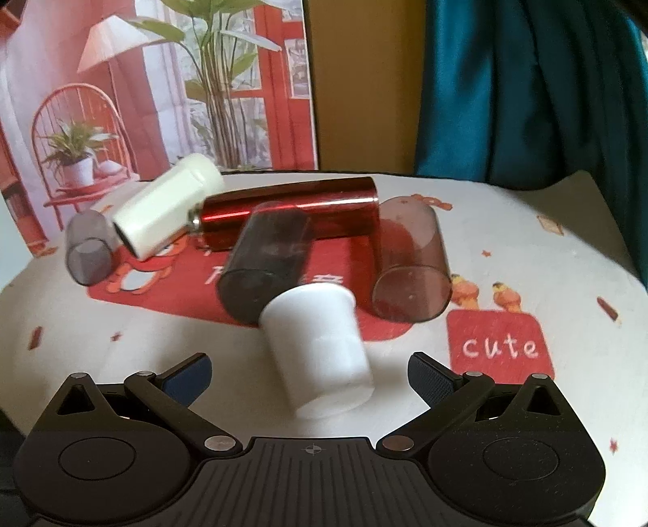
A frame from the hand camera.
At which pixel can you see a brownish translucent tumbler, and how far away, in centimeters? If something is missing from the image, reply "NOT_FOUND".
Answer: <411, 268>, 19.8 centimeters
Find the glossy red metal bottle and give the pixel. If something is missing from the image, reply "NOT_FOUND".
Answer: <344, 210>
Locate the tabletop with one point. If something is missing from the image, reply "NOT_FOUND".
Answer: <547, 260>
